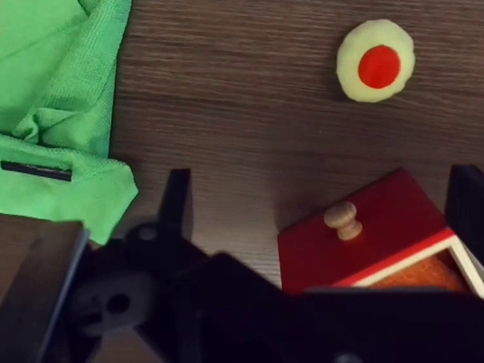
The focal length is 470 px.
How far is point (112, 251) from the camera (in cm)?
11.7
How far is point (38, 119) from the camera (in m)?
0.340
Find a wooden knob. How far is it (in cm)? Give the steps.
Position in the image: (340, 214)
Opposite edges: (334, 204), (352, 238)
Apparent size = √((352 - 334)² + (238 - 204)²) = 38 px
Physical size ≈ 2.5 cm
Depth = focal length × physical size / apparent size = 470 × 2.5 / 38 = 30.9 cm
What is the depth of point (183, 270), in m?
0.097
